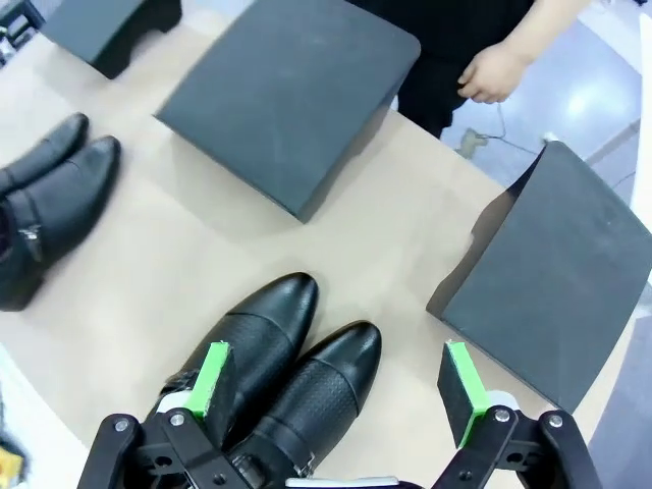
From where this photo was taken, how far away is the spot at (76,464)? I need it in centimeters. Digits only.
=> 32.1
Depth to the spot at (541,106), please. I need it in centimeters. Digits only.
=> 152.4
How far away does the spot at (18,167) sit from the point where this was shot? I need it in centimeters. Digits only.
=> 33.8
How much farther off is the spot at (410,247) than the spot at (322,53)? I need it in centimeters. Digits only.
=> 5.5
